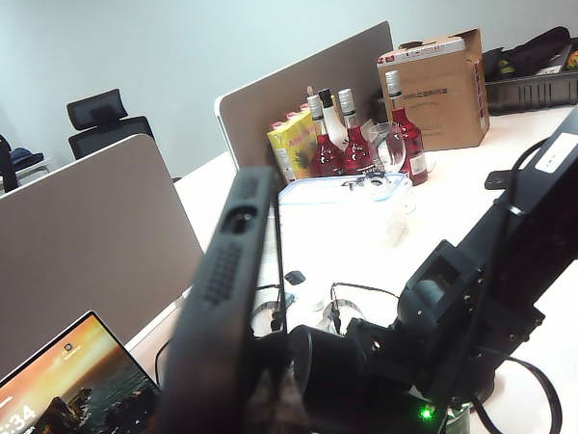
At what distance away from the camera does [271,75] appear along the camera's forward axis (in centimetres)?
115.7

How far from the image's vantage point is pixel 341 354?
25.4cm

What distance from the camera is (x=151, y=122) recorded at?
3340mm

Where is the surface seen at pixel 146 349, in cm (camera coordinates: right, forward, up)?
(-25.7, 80.3, -24.0)

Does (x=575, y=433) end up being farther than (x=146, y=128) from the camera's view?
No

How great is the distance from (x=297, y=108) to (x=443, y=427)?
106.5 cm

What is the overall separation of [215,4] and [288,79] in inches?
64.16

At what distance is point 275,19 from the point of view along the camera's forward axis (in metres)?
2.41

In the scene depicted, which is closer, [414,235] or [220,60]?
[414,235]

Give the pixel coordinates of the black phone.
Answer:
(224,276)

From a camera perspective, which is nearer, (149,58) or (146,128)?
(146,128)

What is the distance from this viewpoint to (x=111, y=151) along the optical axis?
77.7 cm

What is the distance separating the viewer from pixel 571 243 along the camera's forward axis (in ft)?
0.74

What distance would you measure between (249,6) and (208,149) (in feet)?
3.55

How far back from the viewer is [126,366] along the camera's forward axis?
593 millimetres

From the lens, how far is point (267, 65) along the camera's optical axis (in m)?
2.58

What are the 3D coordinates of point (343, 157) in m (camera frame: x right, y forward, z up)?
(0.135, 1.082, 0.147)

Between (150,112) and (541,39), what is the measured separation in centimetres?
262.3
